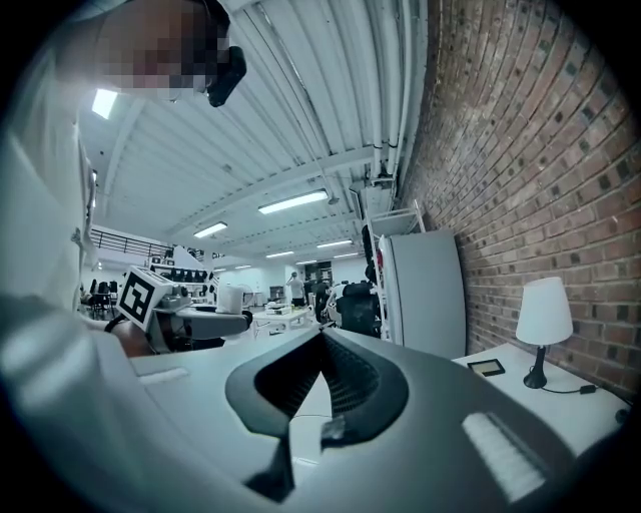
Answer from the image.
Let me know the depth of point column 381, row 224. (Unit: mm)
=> 1704 millimeters.
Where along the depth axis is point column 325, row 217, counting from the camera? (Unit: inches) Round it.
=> 149 inches.
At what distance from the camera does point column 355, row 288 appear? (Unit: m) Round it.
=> 1.94 meters.
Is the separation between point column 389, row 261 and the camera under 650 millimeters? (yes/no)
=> No.
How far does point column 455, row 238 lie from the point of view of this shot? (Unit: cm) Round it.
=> 95 centimeters.
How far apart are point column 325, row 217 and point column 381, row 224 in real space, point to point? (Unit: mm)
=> 2246 millimeters.
